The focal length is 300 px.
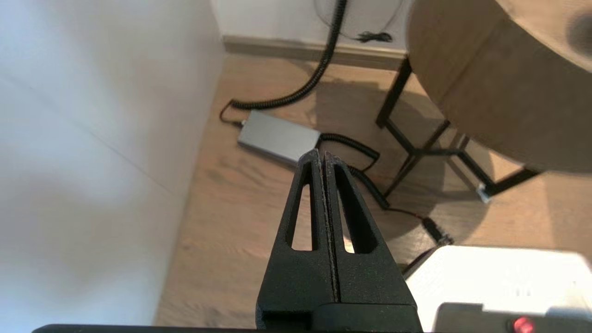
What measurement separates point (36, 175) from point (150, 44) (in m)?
0.32

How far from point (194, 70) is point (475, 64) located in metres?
0.66

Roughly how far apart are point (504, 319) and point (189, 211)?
0.73 metres

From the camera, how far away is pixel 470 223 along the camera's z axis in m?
0.79

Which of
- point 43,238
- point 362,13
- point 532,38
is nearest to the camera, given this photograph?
point 532,38

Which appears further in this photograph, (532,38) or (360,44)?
(360,44)

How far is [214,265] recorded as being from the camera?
79.0 centimetres

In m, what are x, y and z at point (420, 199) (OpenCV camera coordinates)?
(0.344, 0.078, 0.814)

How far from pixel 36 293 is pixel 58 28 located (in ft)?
1.15

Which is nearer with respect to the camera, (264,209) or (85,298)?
(85,298)

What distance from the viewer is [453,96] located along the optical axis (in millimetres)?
369

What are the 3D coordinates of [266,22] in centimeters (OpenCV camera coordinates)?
(-8.0, -42.5, 85.5)

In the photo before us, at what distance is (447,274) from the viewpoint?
510mm

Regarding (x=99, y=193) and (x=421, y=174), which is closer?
(x=99, y=193)

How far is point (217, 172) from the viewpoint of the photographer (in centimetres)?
85.7

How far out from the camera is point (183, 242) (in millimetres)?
807

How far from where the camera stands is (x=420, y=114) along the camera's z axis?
90.4 cm

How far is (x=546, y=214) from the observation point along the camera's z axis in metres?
0.79

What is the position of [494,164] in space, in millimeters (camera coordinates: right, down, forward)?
(555, -17, 823)

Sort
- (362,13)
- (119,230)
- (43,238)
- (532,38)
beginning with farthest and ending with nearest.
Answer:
(362,13) > (119,230) > (43,238) > (532,38)

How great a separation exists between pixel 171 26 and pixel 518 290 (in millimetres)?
824

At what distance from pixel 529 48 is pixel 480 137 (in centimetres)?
13.5

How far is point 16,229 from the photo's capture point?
35.9cm
